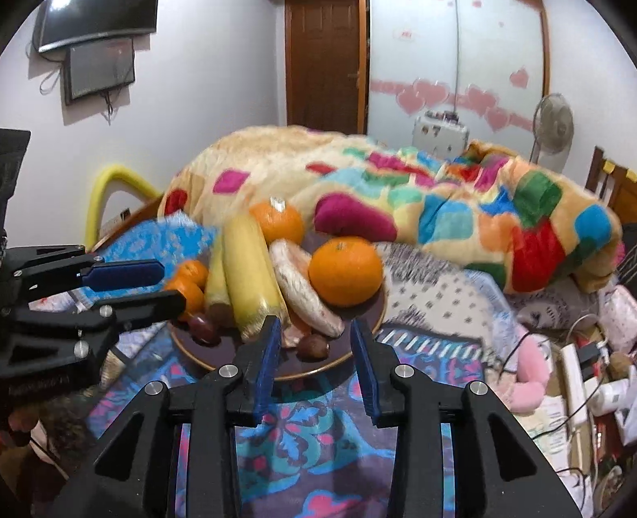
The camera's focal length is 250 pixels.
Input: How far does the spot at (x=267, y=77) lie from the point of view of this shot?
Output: 2.05 m
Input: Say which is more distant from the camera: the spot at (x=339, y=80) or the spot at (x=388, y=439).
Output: the spot at (x=339, y=80)
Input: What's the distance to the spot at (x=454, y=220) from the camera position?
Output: 0.45 m
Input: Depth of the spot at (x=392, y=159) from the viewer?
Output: 0.86 m
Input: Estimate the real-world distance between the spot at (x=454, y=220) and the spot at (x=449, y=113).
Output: 1.41 m
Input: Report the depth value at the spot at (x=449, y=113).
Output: 1.34 m
